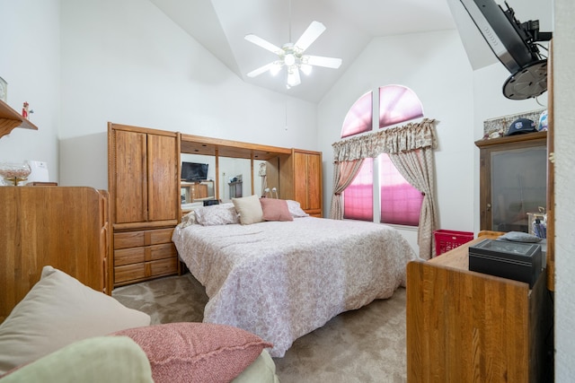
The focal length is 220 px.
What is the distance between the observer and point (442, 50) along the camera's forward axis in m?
2.99

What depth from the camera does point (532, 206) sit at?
1.82m

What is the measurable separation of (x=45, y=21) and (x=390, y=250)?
13.6 ft

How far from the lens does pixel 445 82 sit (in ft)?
9.80

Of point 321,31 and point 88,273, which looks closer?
point 88,273

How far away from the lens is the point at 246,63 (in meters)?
3.64

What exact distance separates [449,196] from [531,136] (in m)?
1.36

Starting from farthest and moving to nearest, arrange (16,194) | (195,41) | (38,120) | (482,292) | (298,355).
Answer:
(195,41), (38,120), (298,355), (16,194), (482,292)

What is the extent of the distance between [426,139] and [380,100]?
111 cm

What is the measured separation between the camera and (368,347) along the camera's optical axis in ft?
5.01

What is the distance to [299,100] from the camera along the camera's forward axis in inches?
185

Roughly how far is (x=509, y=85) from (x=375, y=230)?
143cm

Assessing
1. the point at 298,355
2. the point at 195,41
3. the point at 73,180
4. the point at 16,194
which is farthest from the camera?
the point at 195,41

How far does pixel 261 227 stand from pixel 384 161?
2420 mm

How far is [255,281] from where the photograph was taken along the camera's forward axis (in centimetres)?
138

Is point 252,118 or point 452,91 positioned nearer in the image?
point 452,91

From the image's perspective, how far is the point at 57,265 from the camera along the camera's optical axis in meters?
1.10

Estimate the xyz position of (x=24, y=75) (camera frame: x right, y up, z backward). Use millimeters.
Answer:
(-2165, 955, -1808)

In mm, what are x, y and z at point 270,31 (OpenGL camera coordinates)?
(-243, 2336, -3205)

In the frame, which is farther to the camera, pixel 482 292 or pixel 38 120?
pixel 38 120

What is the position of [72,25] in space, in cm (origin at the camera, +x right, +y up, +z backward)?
(-257, 199, -262)

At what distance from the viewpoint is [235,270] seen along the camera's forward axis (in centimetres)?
136

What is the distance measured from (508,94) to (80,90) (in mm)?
4209
